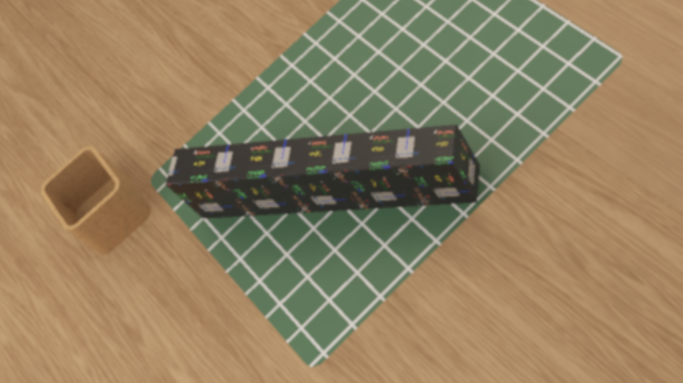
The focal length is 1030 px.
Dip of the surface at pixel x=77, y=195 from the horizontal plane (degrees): 90
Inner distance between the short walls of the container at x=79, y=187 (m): 0.061
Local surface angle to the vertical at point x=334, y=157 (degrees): 90
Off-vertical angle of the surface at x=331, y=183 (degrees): 0
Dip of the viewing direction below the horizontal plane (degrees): 53
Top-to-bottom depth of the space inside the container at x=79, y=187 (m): 0.047
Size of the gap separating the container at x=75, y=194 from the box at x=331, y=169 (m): 0.057
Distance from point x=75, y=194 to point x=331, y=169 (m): 0.283
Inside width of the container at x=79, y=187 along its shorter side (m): 0.053
